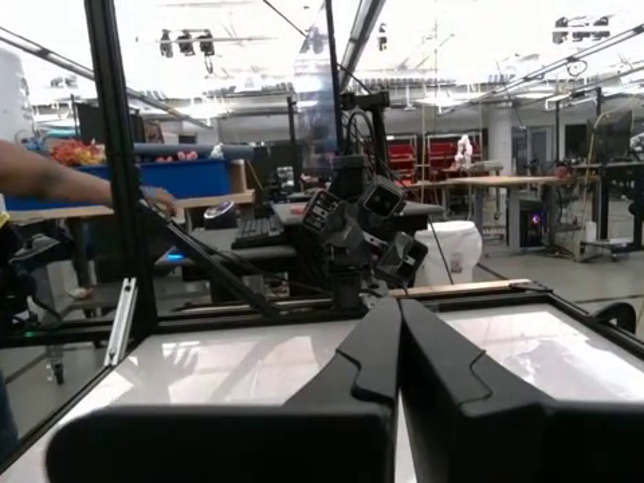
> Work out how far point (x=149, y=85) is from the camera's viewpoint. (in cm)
Depth: 537.4 cm.
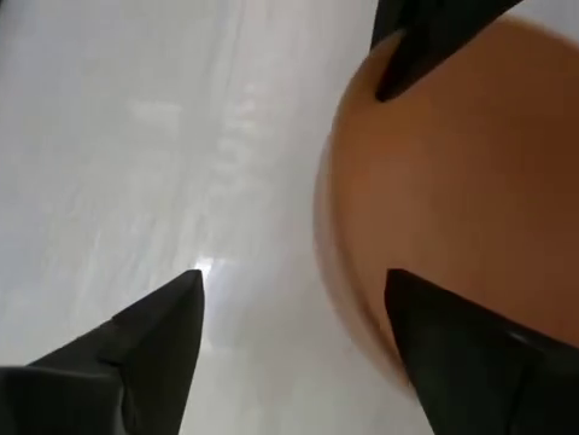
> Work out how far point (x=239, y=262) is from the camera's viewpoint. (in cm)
Depth: 30.4 cm.
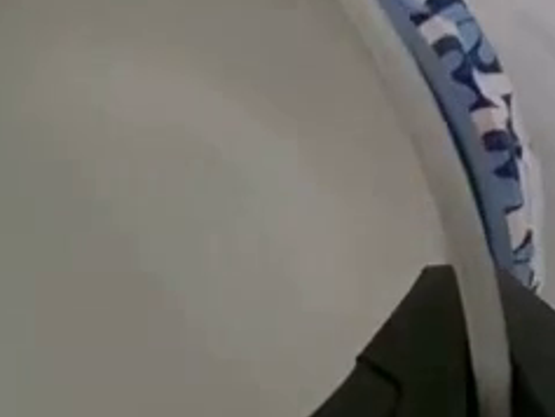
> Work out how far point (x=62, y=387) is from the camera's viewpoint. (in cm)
Depth: 14.3 cm.
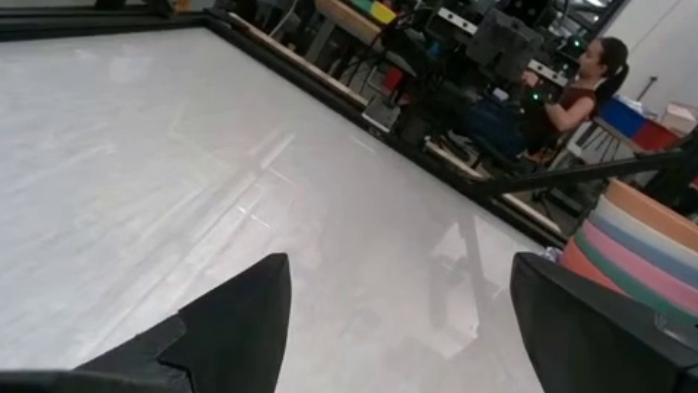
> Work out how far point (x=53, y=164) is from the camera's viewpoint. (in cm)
Depth: 32.9 cm.
